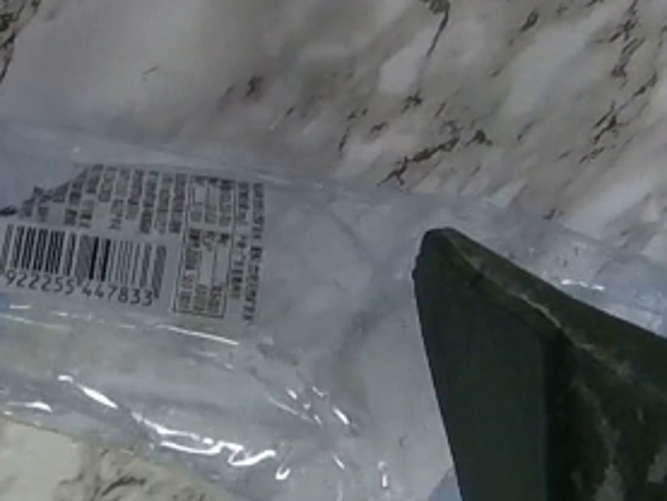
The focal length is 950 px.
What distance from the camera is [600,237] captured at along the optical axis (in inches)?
7.74

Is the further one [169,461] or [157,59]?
[169,461]

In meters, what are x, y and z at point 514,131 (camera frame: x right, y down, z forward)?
(0.033, -0.023, 0.182)

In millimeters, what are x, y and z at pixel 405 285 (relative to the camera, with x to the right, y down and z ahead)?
(13, 6, 190)

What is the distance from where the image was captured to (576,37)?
0.175 m

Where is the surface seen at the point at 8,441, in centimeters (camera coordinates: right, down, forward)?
(-7.0, 4.2, 20.2)

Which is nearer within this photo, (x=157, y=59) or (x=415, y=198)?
(x=157, y=59)

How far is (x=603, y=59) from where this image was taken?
0.178m

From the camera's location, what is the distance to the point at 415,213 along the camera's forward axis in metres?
0.188

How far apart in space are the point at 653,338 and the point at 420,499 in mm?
106

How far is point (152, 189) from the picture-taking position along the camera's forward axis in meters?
0.172

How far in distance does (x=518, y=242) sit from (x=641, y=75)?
39 mm

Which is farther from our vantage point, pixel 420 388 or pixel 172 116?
pixel 420 388

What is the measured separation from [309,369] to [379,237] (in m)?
0.030

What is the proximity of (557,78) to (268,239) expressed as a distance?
6.1 centimetres

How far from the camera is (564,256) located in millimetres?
195

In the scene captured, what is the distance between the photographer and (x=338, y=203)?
18.3 cm

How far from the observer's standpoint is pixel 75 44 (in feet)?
0.529

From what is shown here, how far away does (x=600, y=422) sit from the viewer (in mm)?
92
